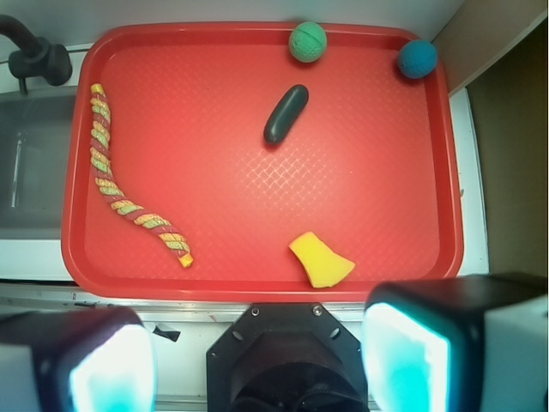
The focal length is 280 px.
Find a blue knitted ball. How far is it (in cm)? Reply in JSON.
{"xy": [418, 58], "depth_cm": 27.9}
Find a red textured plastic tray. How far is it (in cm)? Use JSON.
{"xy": [258, 249], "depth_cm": 28.6}
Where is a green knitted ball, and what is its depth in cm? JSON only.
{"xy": [308, 41], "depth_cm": 28.2}
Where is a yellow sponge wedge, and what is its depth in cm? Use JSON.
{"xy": [319, 260], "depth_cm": 25.8}
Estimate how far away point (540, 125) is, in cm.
22.1
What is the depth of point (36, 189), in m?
0.293
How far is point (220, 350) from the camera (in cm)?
26.1
